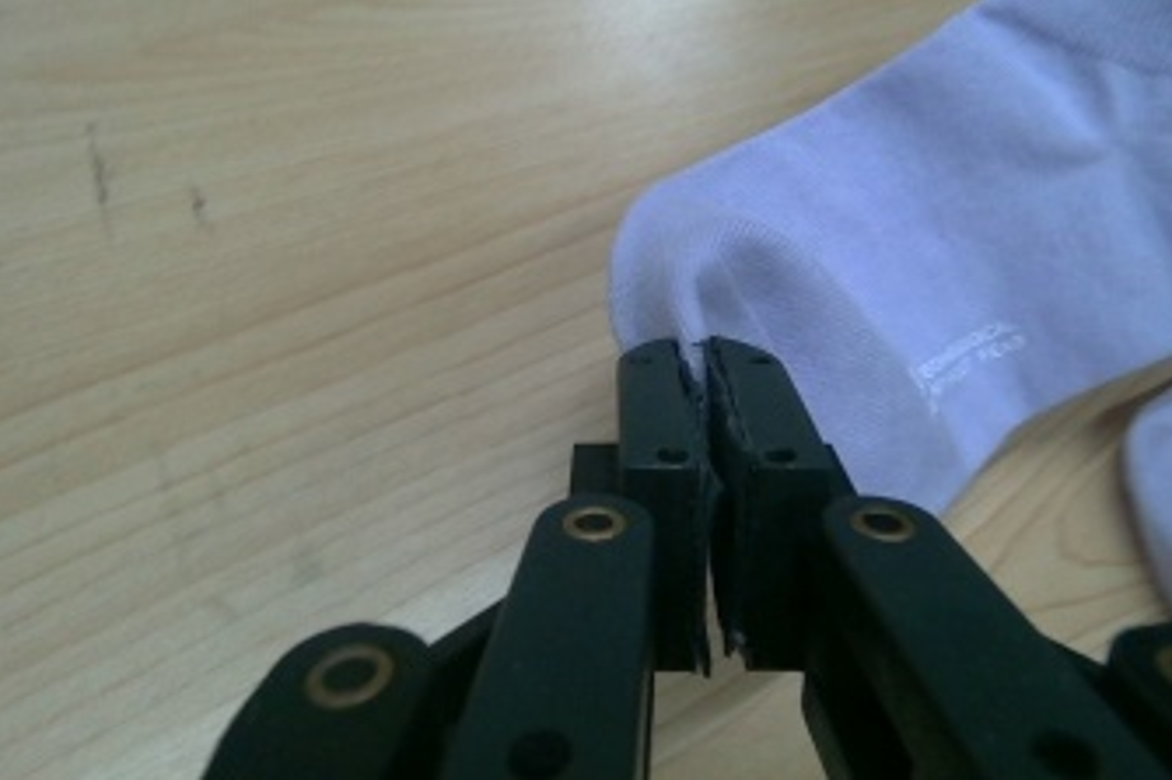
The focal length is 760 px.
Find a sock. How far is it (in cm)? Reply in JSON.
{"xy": [1033, 218], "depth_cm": 15.8}
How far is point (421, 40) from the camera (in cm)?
22.4
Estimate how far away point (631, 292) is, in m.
0.13
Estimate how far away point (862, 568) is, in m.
0.07
